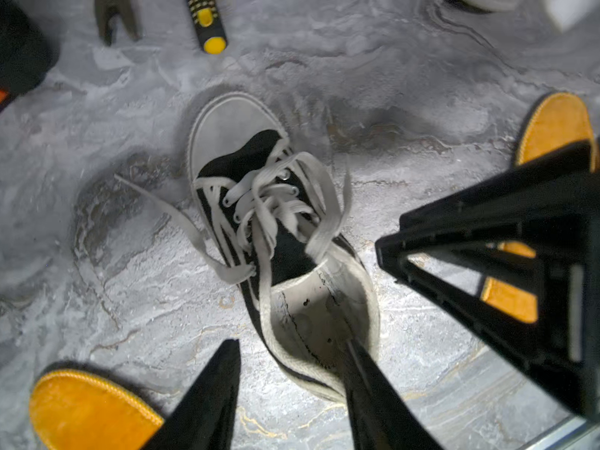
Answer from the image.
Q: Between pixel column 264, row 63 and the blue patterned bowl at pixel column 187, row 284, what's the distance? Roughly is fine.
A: blue patterned bowl not visible
Q: Give the pixel coordinates of a shoe.
A: column 270, row 218
Q: distance camera pixel column 193, row 281
Roughly is fine.
A: 22 cm
